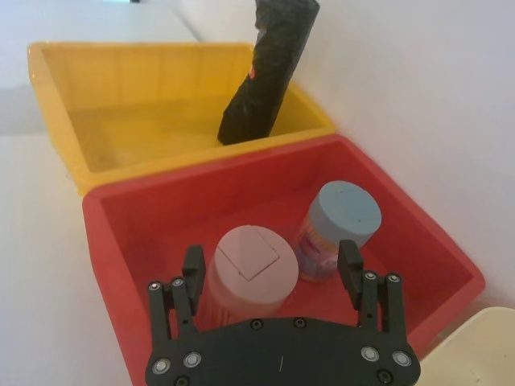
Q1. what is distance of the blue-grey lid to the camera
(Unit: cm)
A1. 22.1

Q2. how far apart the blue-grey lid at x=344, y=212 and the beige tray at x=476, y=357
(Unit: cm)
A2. 15.8

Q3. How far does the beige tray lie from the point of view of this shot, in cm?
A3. 24.1

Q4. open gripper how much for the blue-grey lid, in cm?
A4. 4.5

